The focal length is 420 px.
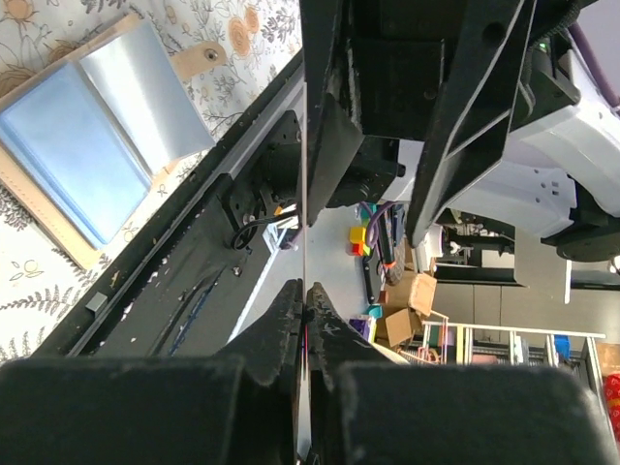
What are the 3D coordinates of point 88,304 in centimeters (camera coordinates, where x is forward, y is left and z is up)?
(27.3, 14.7, -4.8)

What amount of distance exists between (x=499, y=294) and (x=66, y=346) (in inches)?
205.64

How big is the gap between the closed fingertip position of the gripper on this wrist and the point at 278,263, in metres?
0.365

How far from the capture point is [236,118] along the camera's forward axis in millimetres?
437

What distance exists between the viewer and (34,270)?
0.236 m

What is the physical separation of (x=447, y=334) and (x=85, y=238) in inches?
180.94

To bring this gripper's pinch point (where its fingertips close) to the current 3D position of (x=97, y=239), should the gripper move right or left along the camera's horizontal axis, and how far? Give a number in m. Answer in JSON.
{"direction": "left", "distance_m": 0.135}

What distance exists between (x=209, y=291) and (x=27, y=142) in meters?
0.199

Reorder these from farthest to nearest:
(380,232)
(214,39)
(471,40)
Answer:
(380,232) > (214,39) > (471,40)

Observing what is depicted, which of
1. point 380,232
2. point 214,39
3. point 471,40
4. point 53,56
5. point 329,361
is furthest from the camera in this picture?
point 380,232

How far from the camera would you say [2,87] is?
22.2cm

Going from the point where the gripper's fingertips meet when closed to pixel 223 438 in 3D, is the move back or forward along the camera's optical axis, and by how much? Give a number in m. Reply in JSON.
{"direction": "back", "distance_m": 0.117}

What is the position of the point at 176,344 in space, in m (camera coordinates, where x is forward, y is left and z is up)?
(0.341, 0.110, -0.092)

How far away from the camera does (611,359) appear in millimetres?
3782

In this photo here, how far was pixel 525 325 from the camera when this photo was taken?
4.446 m

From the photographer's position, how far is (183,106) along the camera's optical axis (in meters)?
0.295

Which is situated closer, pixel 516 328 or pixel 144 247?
pixel 144 247

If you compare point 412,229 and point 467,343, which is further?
point 467,343

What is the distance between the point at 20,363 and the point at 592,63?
1.286ft

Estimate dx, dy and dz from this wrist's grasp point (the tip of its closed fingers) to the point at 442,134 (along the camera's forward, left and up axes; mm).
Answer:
(5, -52, 57)

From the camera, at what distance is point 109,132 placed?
0.276m

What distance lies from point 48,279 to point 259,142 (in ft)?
0.898

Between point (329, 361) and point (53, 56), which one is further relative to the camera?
point (53, 56)

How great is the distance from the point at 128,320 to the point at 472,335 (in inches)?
186.34

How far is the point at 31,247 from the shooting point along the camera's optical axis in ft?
0.771

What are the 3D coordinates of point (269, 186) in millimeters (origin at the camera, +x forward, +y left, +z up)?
(466, 45, 51)

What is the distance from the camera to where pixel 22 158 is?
221 mm
